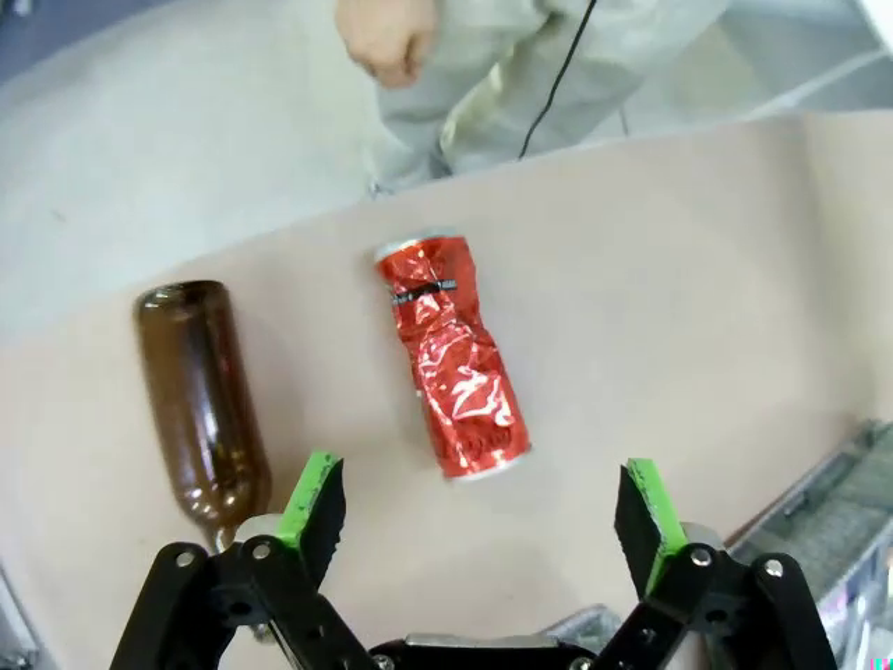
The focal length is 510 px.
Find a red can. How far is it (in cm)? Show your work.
Location: (454, 356)
Endpoints: (417, 238), (489, 470)
Size in the image = √((489 − 417)² + (470 − 238)²) = 243 px
Actual size ≈ 11.9 cm
Distance from the camera = focal length × actual size / size in the image = 510 × 11.9 / 243 = 25.0 cm
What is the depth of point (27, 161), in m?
0.889
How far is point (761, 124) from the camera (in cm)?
35.6
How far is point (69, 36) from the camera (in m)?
0.909
